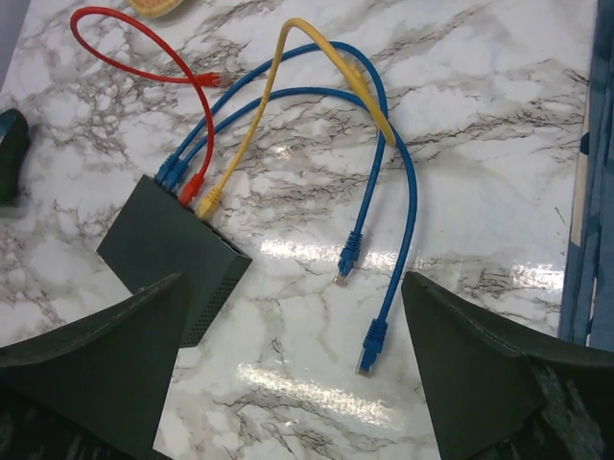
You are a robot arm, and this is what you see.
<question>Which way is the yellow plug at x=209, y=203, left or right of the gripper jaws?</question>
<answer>Left</answer>
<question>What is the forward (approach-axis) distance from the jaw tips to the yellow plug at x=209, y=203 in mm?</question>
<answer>Around 171 mm</answer>
